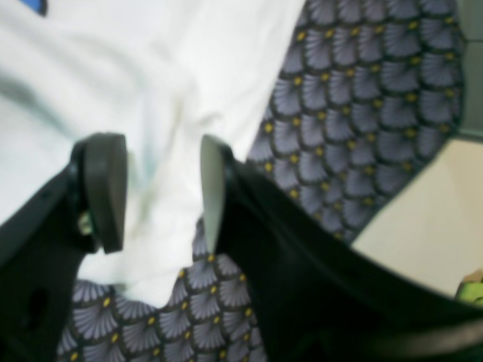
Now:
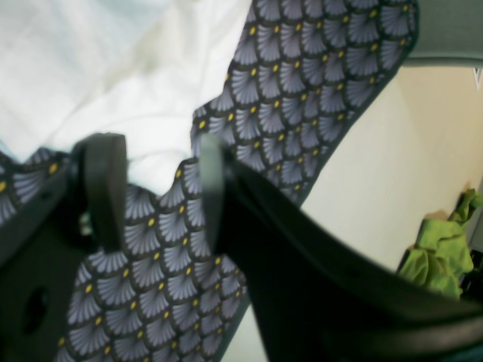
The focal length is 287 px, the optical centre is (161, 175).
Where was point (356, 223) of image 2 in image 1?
hidden
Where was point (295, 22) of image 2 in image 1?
[320, 112]
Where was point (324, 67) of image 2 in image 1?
[352, 153]
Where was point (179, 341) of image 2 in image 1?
out of view
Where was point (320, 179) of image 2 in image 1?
hidden
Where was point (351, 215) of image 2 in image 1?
hidden
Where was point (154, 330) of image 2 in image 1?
out of view
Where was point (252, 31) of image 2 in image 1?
[271, 128]
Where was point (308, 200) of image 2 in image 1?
hidden
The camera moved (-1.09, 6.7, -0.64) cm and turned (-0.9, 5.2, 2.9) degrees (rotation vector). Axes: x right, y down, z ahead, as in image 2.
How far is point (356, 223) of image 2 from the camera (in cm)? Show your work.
Match in image 1: hidden, so can't triangulate
Depth ≈ 37.2 cm
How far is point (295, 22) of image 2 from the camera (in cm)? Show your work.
Match in image 1: (320, 112)
Lens distortion: small
Corrected for the turn = (320, 112) rotated by (0.9, -5.2, -2.9) degrees = (285, 103)
Parallax in y = 103 − 22 = 81 px
Pixels from centre = 103 − 175 = -72 px
Depth = (focal length × move down − pixels from centre × move ahead) / parallax = (287 × 6.7 − (-72) × (-0.64)) / 81 = (1922.9 − 46.08) / 81 = 1876.82 / 81 = 23.2 cm
